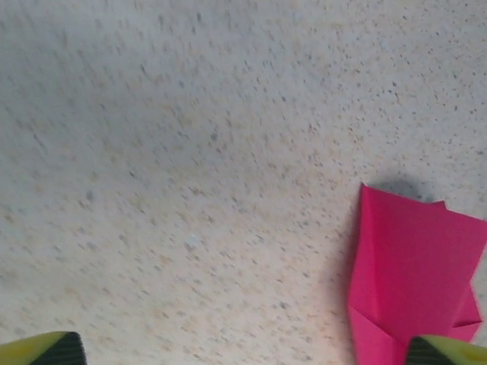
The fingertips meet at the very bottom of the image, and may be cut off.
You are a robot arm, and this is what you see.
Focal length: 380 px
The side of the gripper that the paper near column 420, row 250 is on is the right.
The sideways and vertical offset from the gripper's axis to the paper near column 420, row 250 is 11.5cm right and 6.2cm down.
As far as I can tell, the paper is 24.9cm from the camera.
